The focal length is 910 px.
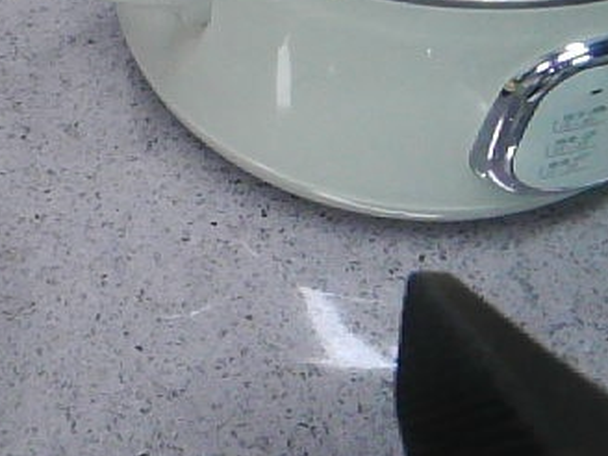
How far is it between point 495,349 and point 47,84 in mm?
328

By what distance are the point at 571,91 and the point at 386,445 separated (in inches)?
5.27

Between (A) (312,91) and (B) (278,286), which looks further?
(B) (278,286)

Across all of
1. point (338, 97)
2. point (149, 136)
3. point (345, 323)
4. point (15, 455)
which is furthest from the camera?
point (149, 136)

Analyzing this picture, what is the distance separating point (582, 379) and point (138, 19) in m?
0.258

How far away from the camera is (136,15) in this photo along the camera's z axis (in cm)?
32.3

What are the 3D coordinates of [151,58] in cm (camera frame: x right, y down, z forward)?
(-5.6, -6.3, 33.3)

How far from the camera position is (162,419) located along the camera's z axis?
325mm

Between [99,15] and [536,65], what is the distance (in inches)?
8.75

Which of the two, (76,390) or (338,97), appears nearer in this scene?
(338,97)

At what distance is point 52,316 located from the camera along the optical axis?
340 mm

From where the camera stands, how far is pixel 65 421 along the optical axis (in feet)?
1.055

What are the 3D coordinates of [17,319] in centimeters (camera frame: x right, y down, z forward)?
(-10.6, 3.5, 33.8)

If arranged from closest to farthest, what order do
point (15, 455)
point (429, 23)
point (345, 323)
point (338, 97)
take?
point (429, 23)
point (338, 97)
point (15, 455)
point (345, 323)

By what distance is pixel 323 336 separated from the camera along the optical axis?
1.130 feet

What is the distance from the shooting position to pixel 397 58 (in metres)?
0.268

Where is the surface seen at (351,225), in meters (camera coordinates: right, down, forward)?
(0.018, -0.001, 0.367)

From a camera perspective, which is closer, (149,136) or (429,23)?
(429,23)

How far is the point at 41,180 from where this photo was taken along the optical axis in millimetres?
367

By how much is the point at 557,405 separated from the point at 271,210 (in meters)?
0.280

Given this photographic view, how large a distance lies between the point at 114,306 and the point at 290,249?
0.071m

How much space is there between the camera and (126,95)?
15.39 inches

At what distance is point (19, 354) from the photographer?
332mm
